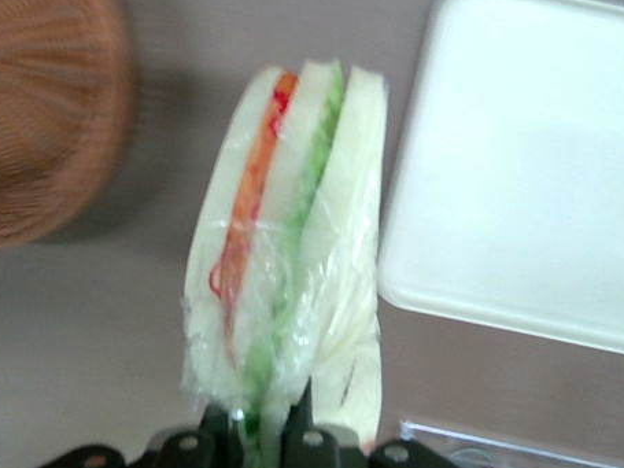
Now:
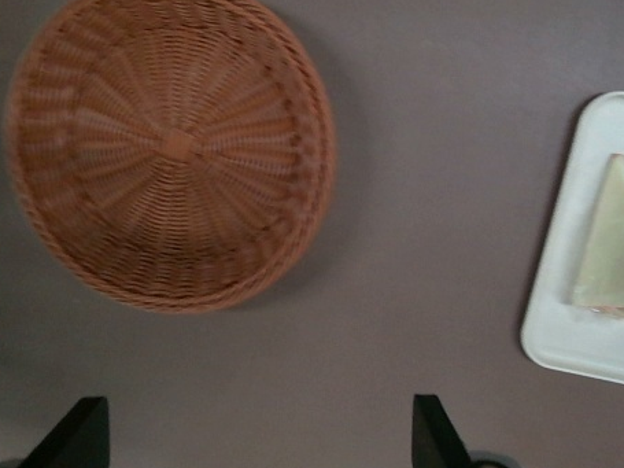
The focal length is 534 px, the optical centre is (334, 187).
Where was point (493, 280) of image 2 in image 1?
hidden
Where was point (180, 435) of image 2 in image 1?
[19, 379]
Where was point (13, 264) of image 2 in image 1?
out of view
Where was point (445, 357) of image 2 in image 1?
hidden
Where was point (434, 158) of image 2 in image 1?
[265, 64]
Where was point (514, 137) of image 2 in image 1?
[360, 36]
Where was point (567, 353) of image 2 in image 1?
[430, 291]
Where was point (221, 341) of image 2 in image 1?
[47, 279]
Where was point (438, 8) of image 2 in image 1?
out of view
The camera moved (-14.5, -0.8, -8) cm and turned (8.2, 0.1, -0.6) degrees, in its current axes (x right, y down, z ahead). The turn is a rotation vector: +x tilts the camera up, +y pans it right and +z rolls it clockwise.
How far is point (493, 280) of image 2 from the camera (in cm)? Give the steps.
Same point in image 1: hidden, so can't triangulate
Depth ≈ 50.4 cm
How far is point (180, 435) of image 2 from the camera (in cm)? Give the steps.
Same point in image 1: (19, 379)
Lens distortion: small
Corrected for the turn = (19, 379) rotated by (-8.2, -0.1, 0.6) degrees = (-5, 467)
Shift in x = -5 - 180 = -185 px
Pixels from centre = -5 - 334 = -339 px
Depth = (focal length * move right - pixels from centre * move ahead) / shift = (534 * (-14.5) - (-339) * (-8)) / (-185) = (-7743 - 2712) / (-185) = -10455 / (-185) = 56.5 cm
